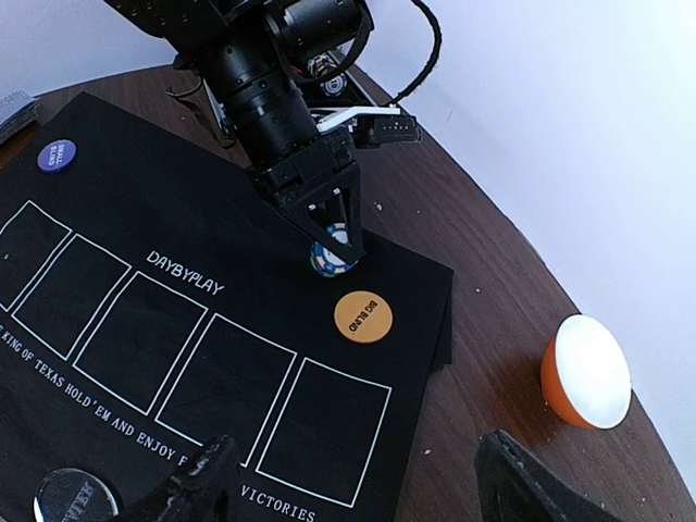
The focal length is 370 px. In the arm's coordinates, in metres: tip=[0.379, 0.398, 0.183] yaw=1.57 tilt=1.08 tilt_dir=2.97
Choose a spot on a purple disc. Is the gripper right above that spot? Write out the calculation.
Purple disc: pixel (59, 152)
Spot straight below the gripper: (286, 480)
Offset right in the picture ~ -0.282 m
Offset up in the picture ~ 0.264 m
Picture right, in the arm's axes = (cos(yaw), sin(yaw)) = (cos(1.57), sin(1.57)) = (0.001, 1.000)
Picture up, in the arm's axes = (-sin(yaw), cos(yaw)) = (-1.000, 0.001)
Move = offset right * picture right + offset up * picture up = -0.282 * (0.001, 1.000) + 0.264 * (-1.000, 0.001) = (-0.264, -0.282) m
Target = tip + move = (0.379, 0.398) + (-0.264, -0.282) = (0.115, 0.116) m
Length of the move = sqrt((-0.264)**2 + (-0.282)**2) = 0.386 m
Lined up (within 0.02 m)? 0.386 >= 0.02, so no
